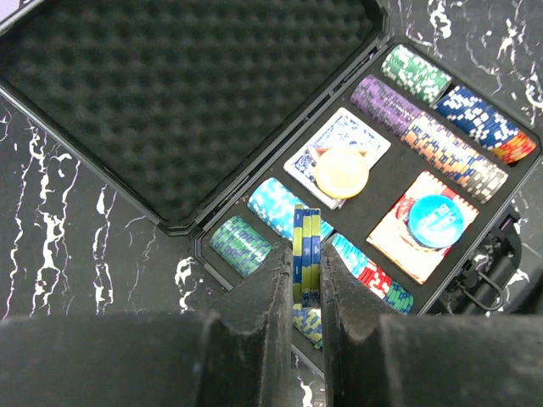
[request] How wide do my fingers need to spread to hold the yellow round button?
A. 0.025m
B. 0.012m
C. 0.051m
[reply] C. 0.051m
[request] Where along the depth axis is the yellow round button, counting from the camera?
A. 0.348m
B. 0.170m
C. 0.084m
D. 0.709m
[reply] A. 0.348m
[request] How much distance lies between the yellow round button at pixel <340, 170> and the blue-backed card deck at pixel <344, 131>, point to point?
A. 0.070m
B. 0.048m
C. 0.033m
[reply] B. 0.048m
[request] How far is the blue-backed card deck at pixel <344, 131> from where the picture was taken?
A. 2.949m
B. 0.372m
C. 0.741m
D. 1.479m
[reply] B. 0.372m
